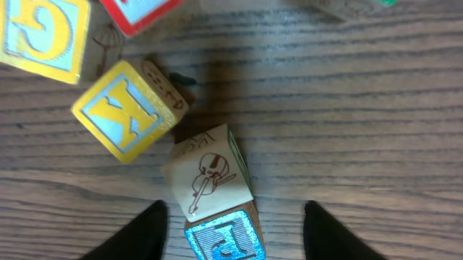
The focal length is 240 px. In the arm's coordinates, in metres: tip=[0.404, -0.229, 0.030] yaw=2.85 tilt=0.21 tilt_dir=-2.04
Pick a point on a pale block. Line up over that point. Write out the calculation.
Pale block: at (205, 170)
Where the gripper would land: (230, 207)
Offset right in the image ~ -0.011 m
Offset up in the image ~ 0.018 m
Image right, in the arm's axes = (cos(yaw), sin(yaw)) = (cos(2.85), sin(2.85)) = (-0.958, 0.287)
Image up, in the arm's axes = (-sin(yaw), cos(yaw)) = (-0.287, -0.958)
Move = offset right * image right + offset up * image up = -0.011 * (-0.958, 0.287) + 0.018 * (-0.287, -0.958) = (0.005, -0.020) m
New position = tip + move = (0.404, -0.229) + (0.005, -0.020) = (0.409, -0.249) m
Distance to move = sqrt(0.005**2 + (-0.020)**2) = 0.021 m
Lined up already (within 0.02 m)? 0.021 >= 0.02, so no
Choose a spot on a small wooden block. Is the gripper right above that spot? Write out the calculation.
Small wooden block: at (132, 107)
Where the gripper would land: (230, 207)
Offset right in the image ~ -0.037 m
Offset up in the image ~ 0.043 m
Image right, in the arm's axes = (cos(yaw), sin(yaw)) = (cos(2.85), sin(2.85)) = (-0.958, 0.287)
Image up, in the arm's axes = (-sin(yaw), cos(yaw)) = (-0.287, -0.958)
Move = offset right * image right + offset up * image up = -0.037 * (-0.958, 0.287) + 0.043 * (-0.287, -0.958) = (0.023, -0.052) m
New position = tip + move = (0.404, -0.229) + (0.023, -0.052) = (0.427, -0.281) m
Distance to move = sqrt(0.023**2 + (-0.052)**2) = 0.057 m
Lined up (within 0.02 m)? 0.057 >= 0.02, so no
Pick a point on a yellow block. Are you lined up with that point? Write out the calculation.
Yellow block: at (44, 24)
Where the gripper would land: (230, 207)
Offset right in the image ~ -0.063 m
Offset up in the image ~ 0.071 m
Image right, in the arm's axes = (cos(yaw), sin(yaw)) = (cos(2.85), sin(2.85)) = (-0.958, 0.287)
Image up, in the arm's axes = (-sin(yaw), cos(yaw)) = (-0.287, -0.958)
Move = offset right * image right + offset up * image up = -0.063 * (-0.958, 0.287) + 0.071 * (-0.287, -0.958) = (0.040, -0.086) m
New position = tip + move = (0.404, -0.229) + (0.040, -0.086) = (0.444, -0.315) m
Distance to move = sqrt(0.040**2 + (-0.086)**2) = 0.095 m
Lined up (within 0.02 m)? 0.095 >= 0.02, so no
